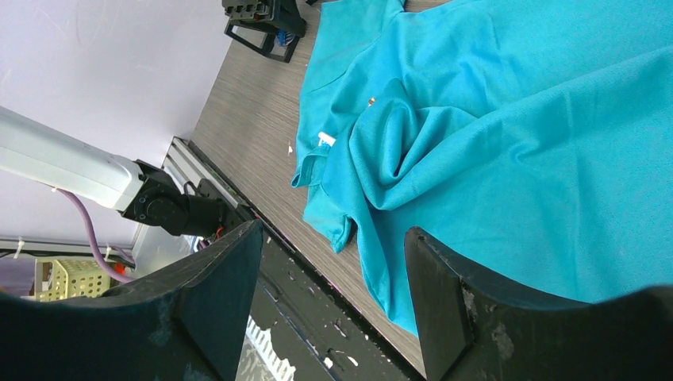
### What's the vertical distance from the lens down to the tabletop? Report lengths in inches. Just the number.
11.7

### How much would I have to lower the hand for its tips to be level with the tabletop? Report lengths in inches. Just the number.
7.3

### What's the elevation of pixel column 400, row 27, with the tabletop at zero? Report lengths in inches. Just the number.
0.8

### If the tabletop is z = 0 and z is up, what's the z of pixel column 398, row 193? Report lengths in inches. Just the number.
1.6

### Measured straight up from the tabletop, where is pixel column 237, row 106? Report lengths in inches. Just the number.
0.0

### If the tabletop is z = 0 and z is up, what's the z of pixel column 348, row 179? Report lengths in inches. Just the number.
2.3

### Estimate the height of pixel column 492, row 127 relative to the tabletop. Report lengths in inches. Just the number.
1.6

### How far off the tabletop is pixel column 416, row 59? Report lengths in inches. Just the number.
0.7

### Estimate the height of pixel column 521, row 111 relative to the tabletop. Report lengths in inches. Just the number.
1.7

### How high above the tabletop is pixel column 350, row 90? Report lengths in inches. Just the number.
0.7

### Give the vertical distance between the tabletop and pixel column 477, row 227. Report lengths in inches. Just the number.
0.0

